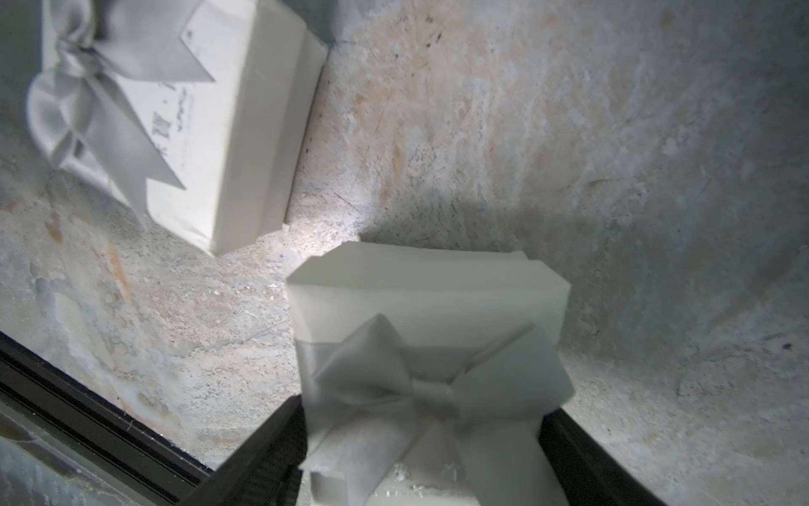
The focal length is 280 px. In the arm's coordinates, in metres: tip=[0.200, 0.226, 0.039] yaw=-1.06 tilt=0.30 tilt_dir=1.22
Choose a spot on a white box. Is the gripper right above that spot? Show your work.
White box: pixel (226, 129)
Spot straight below the gripper: (413, 412)
Error right in the picture ≈ -0.054 m
Error up in the picture ≈ 0.084 m
Picture right, in the arm's axes = (cos(yaw), sin(yaw)) = (cos(-1.06), sin(-1.06)) = (0.489, -0.872)
Picture up, in the arm's axes = (-sin(yaw), cos(yaw)) = (0.872, 0.489)
Move = error right * picture right + error up * picture up = -0.054 * (0.489, -0.872) + 0.084 * (0.872, 0.489) = (0.047, 0.088) m
Target = tip + move = (0.200, 0.226) + (0.047, 0.088) = (0.247, 0.314) m
Distance to move = sqrt(0.047^2 + 0.088^2) = 0.100 m
Lined up (within 0.02 m)? 0.100 >= 0.02, so no
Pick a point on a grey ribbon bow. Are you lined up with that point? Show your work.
Grey ribbon bow: pixel (116, 36)
Spot straight below the gripper: (413, 412)
Error right in the picture ≈ -0.083 m
Error up in the picture ≈ 0.107 m
Picture right, in the arm's axes = (cos(yaw), sin(yaw)) = (cos(-1.06), sin(-1.06)) = (0.489, -0.872)
Picture up, in the arm's axes = (-sin(yaw), cos(yaw)) = (0.872, 0.489)
Move = error right * picture right + error up * picture up = -0.083 * (0.489, -0.872) + 0.107 * (0.872, 0.489) = (0.053, 0.125) m
Target = tip + move = (0.200, 0.226) + (0.053, 0.125) = (0.253, 0.351) m
Distance to move = sqrt(0.053^2 + 0.125^2) = 0.136 m
Lined up (within 0.02 m)? 0.136 >= 0.02, so no
